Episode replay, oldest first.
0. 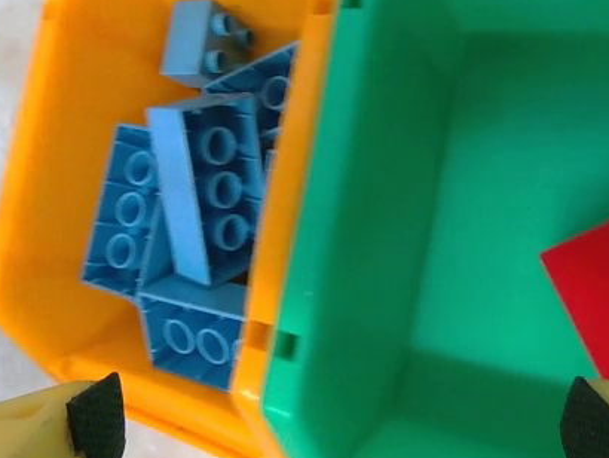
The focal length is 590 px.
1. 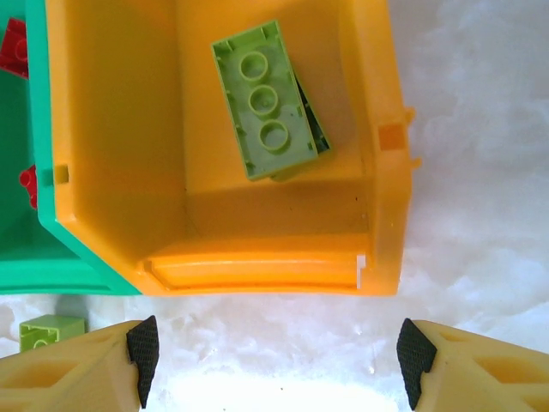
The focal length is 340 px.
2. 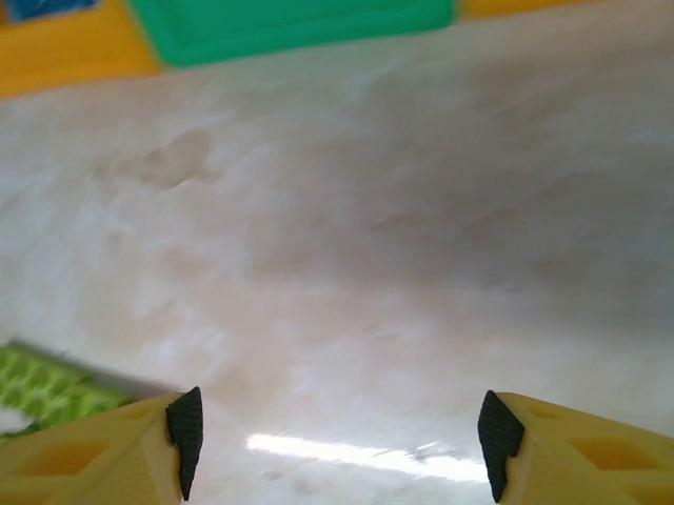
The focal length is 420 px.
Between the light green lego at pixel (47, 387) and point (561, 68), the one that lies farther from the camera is the light green lego at pixel (47, 387).
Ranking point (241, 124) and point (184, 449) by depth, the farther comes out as point (241, 124).
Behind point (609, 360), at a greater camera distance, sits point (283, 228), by 4.0 cm.
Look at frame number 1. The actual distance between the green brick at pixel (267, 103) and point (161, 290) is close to 9.9 cm.
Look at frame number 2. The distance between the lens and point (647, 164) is 14.8 cm.
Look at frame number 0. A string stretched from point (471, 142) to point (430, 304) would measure 5.9 cm.
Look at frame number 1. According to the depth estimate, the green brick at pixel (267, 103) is 14.8 cm from the camera.
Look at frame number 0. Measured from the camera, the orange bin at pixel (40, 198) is 21.3 cm away.
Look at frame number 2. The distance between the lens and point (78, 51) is 17.8 cm.
